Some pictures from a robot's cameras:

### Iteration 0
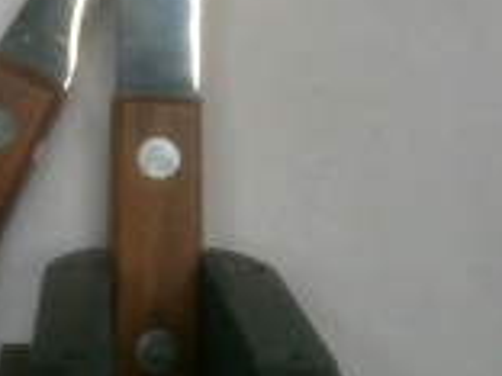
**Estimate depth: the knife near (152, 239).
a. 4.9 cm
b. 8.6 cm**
b

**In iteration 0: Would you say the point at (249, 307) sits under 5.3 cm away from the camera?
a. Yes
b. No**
b


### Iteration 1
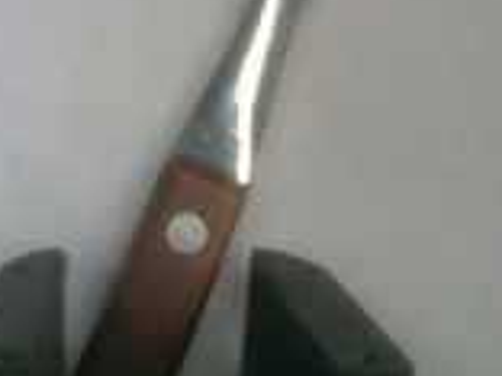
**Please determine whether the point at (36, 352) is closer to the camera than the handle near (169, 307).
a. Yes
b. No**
a


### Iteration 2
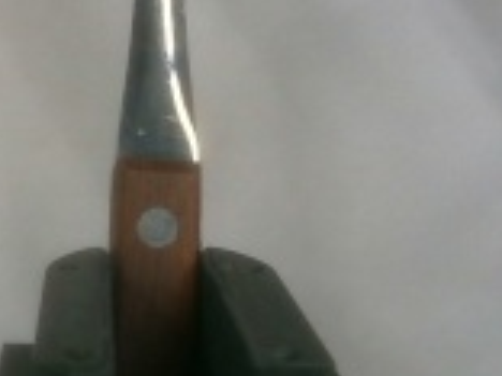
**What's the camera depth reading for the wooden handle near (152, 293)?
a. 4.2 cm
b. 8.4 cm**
b

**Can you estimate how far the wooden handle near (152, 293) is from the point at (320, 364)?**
2.3 cm

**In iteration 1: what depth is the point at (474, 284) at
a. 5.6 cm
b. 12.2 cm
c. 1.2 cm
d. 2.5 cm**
b

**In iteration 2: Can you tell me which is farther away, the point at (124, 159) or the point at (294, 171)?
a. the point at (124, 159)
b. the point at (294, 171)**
b

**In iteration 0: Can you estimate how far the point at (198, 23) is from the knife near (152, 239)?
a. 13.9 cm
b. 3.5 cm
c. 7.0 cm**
b

